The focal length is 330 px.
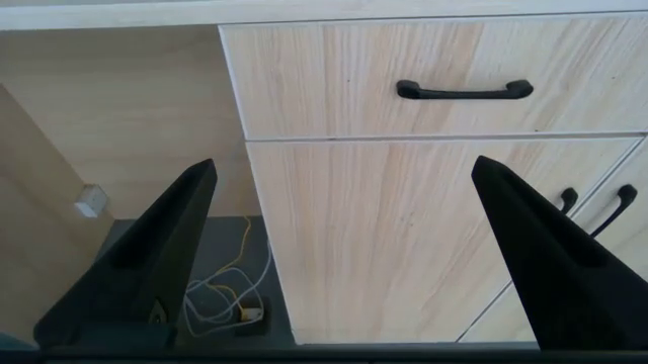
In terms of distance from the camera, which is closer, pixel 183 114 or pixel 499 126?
pixel 499 126

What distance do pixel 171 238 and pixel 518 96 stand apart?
32.5 cm

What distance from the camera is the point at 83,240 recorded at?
45.73 inches

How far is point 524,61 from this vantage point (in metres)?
0.289

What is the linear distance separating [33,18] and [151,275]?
329 mm

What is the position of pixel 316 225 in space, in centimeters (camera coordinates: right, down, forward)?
(-0.9, 6.2, 47.1)

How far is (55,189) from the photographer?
3.435 feet

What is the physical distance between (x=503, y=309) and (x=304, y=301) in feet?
1.503

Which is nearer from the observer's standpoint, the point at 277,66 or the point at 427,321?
the point at 277,66

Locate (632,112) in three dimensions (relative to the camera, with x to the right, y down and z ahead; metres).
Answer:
(0.321, -0.073, 0.340)

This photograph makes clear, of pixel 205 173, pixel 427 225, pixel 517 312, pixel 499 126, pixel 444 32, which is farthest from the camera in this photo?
pixel 517 312

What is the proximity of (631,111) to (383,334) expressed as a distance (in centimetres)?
73.9

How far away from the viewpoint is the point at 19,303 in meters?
0.937

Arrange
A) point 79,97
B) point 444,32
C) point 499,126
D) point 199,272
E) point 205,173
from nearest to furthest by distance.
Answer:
point 205,173
point 444,32
point 499,126
point 79,97
point 199,272

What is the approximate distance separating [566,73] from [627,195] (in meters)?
0.252

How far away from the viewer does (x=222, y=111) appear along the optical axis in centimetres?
95.7

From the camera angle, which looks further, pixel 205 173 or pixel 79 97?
pixel 79 97

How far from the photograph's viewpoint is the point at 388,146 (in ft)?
1.173

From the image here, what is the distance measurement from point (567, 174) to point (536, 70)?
0.187 m

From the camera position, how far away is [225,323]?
1.097 meters

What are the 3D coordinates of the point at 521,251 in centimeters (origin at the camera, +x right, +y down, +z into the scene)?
(5.6, 1.9, 9.2)

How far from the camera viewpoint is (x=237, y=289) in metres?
1.163

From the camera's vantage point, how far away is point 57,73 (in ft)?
2.788
